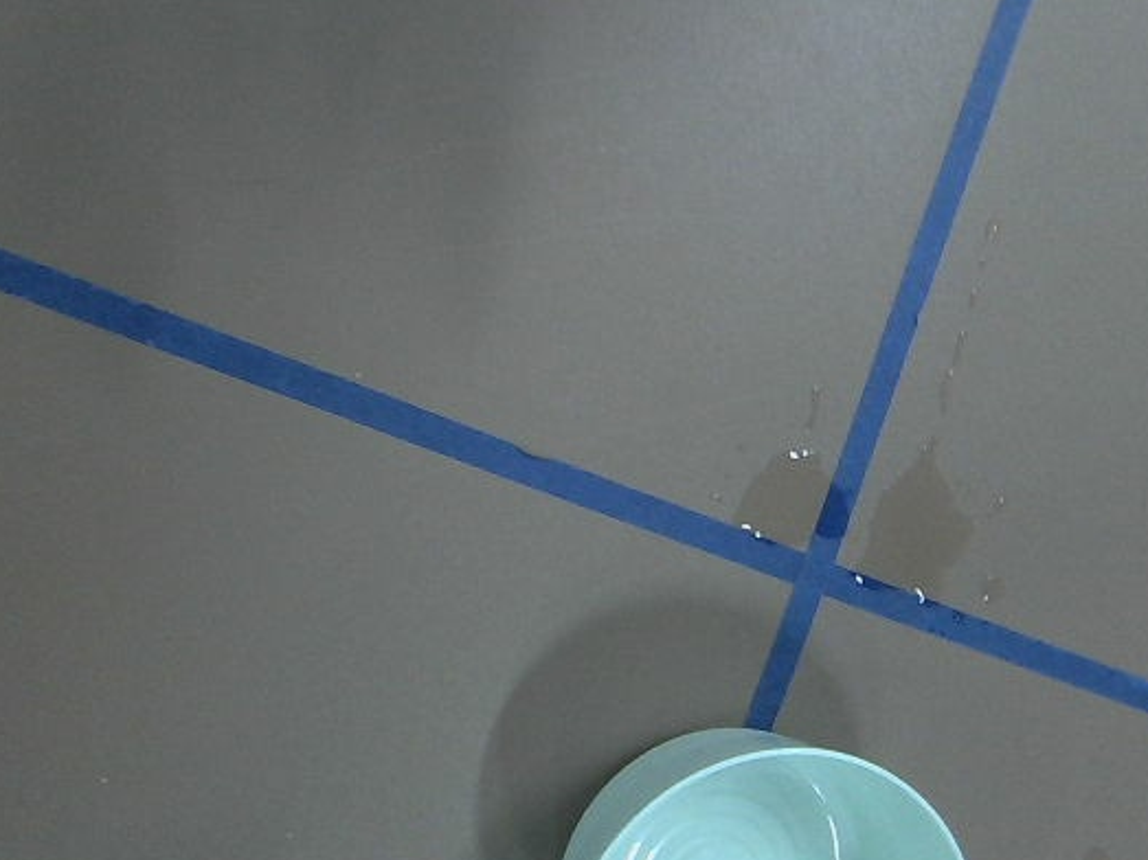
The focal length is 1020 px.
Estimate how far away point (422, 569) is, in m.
0.286
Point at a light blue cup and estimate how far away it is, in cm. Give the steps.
Position in the image: (727, 828)
Opposite edges: (576, 828), (947, 828)
Size in pixels = 947 - 576 = 371 px
Physical size ≈ 10.0 cm
Depth = focal length × physical size / size in pixels = 1020 × 10.0 / 371 = 27.5 cm
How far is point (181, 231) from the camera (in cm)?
26.7
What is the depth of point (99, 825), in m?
0.273
